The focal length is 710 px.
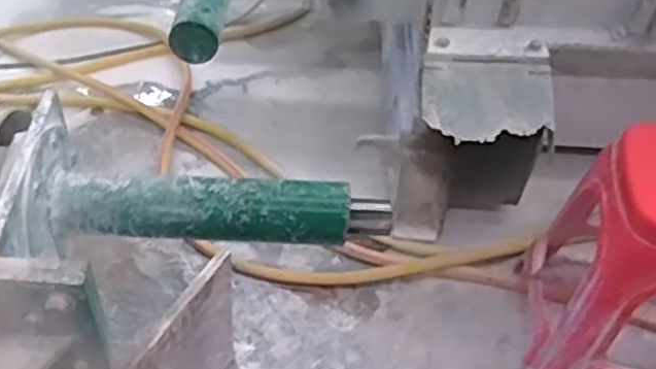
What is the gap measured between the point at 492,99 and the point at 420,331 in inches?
20.50

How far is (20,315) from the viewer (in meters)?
0.773

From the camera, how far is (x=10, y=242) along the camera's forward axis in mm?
836

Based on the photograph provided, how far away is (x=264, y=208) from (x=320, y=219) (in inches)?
3.01

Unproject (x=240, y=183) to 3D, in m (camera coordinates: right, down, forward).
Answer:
(-0.124, 0.000, 0.958)

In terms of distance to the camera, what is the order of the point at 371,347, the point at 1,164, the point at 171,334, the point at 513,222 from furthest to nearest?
1. the point at 513,222
2. the point at 371,347
3. the point at 171,334
4. the point at 1,164

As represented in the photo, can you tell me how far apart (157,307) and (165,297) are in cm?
3.7

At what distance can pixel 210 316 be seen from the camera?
4.120ft

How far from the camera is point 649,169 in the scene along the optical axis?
1331mm

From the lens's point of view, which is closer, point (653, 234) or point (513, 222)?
point (653, 234)

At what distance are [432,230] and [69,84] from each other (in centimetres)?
123.5

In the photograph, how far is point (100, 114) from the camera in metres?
2.063

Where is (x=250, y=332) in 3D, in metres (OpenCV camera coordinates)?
(-0.180, 0.332, 1.570)

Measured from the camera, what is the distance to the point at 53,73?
216.0 centimetres

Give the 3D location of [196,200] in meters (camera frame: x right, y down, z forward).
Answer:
(-0.181, 0.022, 0.939)

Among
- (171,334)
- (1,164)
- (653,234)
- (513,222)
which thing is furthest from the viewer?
(513,222)

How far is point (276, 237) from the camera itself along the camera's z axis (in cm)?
96.2

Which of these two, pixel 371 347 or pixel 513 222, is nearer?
pixel 371 347

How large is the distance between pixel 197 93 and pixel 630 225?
1260mm

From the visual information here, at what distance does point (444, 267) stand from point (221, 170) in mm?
622

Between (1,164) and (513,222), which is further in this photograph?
(513,222)

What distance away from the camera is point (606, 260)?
1324 mm

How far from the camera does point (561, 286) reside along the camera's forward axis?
1624 millimetres
